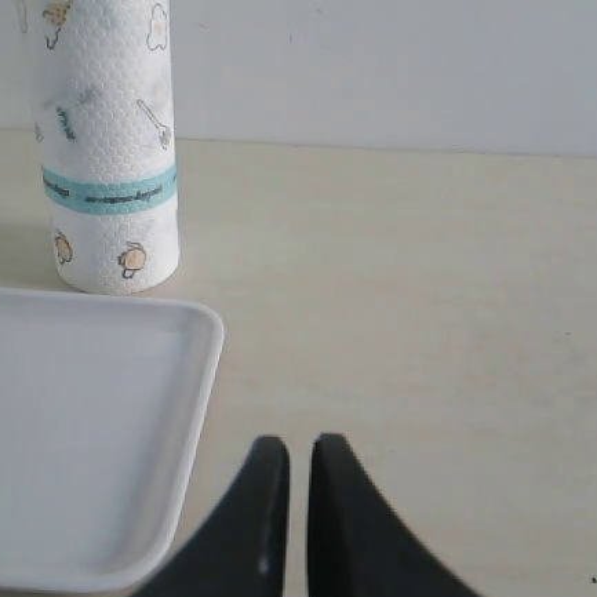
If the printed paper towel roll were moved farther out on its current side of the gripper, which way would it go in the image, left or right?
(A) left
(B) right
(A)
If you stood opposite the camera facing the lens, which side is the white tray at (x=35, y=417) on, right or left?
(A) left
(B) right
(B)
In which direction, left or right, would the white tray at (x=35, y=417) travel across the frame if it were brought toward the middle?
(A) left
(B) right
(B)
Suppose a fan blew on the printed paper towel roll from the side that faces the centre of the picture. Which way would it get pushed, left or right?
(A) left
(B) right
(A)
